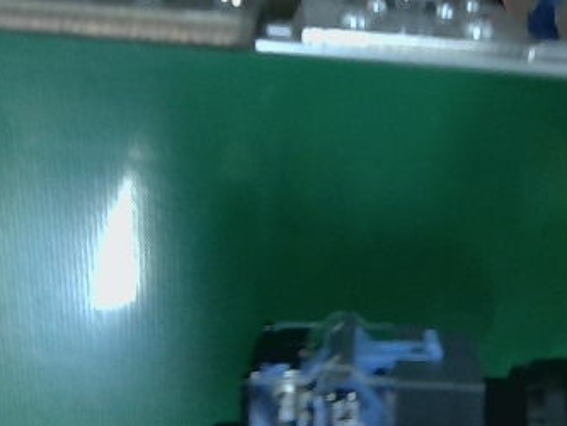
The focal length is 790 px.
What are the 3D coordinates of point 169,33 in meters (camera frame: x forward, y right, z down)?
(0.147, -0.021, -0.033)

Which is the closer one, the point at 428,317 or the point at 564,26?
the point at 428,317

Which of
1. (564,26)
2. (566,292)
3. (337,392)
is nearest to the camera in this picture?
(337,392)

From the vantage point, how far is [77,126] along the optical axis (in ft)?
0.510

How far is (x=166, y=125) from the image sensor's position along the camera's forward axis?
6.07 inches

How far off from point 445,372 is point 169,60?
7.6 centimetres

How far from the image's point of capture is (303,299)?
0.167 m

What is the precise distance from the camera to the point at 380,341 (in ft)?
0.492

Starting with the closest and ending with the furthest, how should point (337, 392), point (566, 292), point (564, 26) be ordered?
point (337, 392) → point (566, 292) → point (564, 26)

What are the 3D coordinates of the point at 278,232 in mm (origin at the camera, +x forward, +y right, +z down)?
(162, -1, 4)

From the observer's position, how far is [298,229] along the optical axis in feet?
0.529

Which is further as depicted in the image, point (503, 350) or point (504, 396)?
point (503, 350)

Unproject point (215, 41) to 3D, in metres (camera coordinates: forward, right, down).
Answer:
(0.147, -0.012, -0.032)

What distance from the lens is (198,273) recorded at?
16.7 cm

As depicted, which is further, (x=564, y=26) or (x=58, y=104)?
(x=564, y=26)

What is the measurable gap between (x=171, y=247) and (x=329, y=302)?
3.4cm

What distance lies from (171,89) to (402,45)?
0.044 metres

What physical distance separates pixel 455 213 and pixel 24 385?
99 millimetres

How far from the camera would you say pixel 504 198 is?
155 millimetres

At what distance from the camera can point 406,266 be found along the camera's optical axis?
163 mm

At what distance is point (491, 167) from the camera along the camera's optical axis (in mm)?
153

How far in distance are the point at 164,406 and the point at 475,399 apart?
74 millimetres

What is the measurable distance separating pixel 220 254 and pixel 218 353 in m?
0.024
